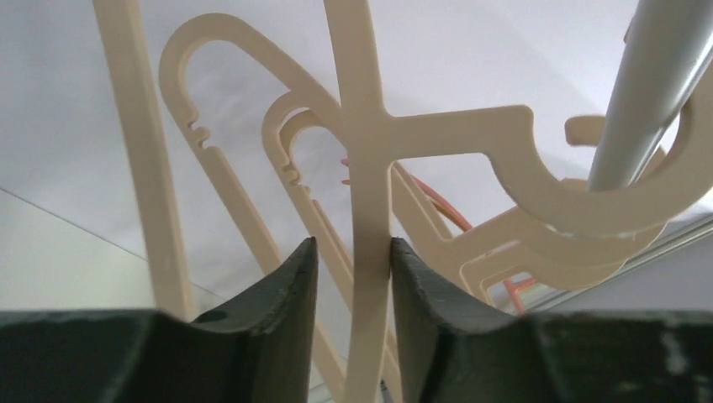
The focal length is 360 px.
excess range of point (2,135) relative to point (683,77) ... 30.2 cm.
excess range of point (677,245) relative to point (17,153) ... 42.5 cm.
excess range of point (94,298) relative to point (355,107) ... 34.2 cm.
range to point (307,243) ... 13.5 cm.
